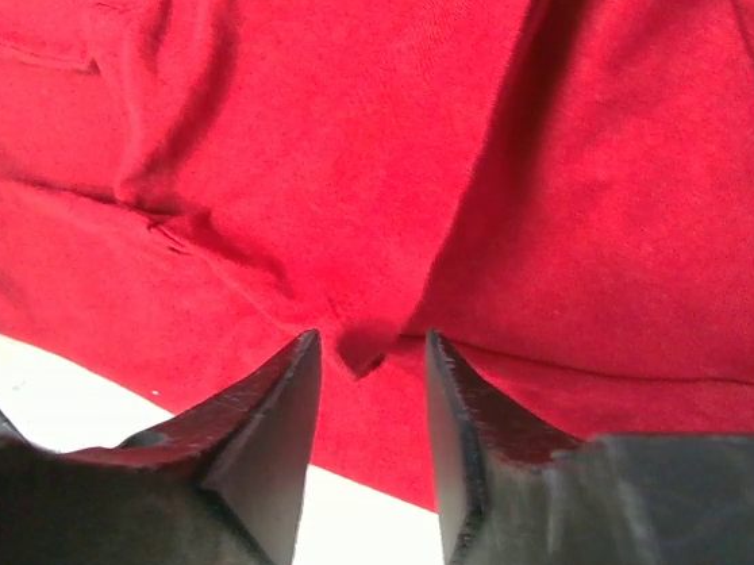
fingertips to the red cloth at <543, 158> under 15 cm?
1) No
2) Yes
2)
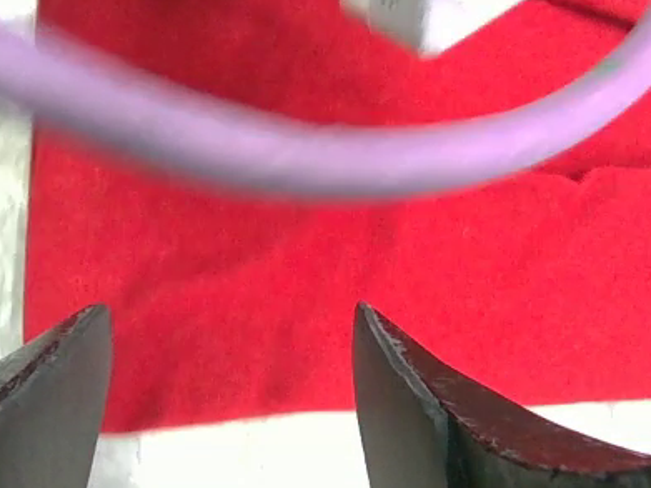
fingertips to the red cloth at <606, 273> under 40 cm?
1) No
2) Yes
2)
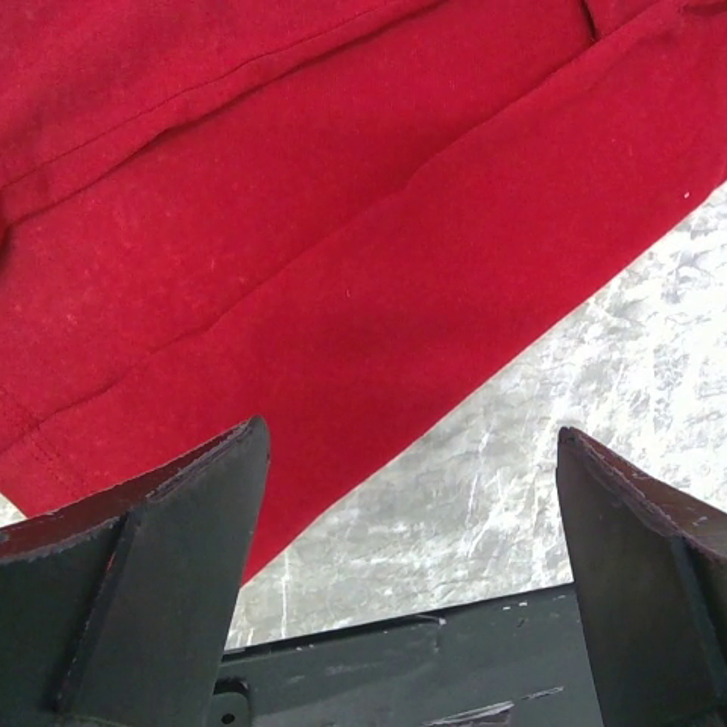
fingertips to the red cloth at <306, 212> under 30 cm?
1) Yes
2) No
1)
